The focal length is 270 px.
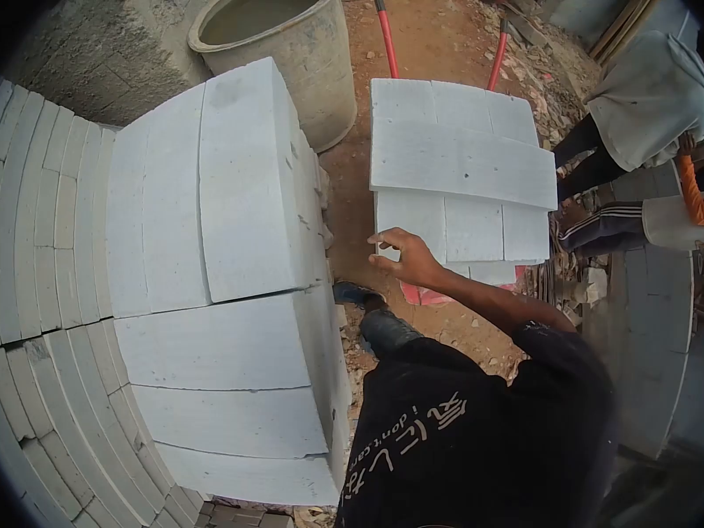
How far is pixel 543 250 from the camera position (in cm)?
74.1

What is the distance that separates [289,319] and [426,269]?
27.7cm

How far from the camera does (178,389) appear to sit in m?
0.538

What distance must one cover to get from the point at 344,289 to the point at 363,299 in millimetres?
102

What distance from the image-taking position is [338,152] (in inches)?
53.70

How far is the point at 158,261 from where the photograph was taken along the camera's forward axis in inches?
20.94

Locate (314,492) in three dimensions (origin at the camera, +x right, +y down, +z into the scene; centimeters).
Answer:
(-11.1, 60.5, 52.5)

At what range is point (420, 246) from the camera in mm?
443

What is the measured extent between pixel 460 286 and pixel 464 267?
559mm

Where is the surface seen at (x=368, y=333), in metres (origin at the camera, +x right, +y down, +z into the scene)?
(0.050, 0.215, 0.816)

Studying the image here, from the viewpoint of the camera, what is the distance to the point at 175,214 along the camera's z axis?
0.531 metres

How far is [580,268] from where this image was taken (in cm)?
135.9

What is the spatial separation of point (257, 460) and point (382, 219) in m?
0.736

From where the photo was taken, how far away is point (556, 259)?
4.365ft

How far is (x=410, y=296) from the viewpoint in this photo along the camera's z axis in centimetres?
92.2

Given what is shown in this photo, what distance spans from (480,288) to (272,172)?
446 millimetres

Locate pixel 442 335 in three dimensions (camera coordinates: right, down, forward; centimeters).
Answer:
(50.0, 39.2, 140.0)
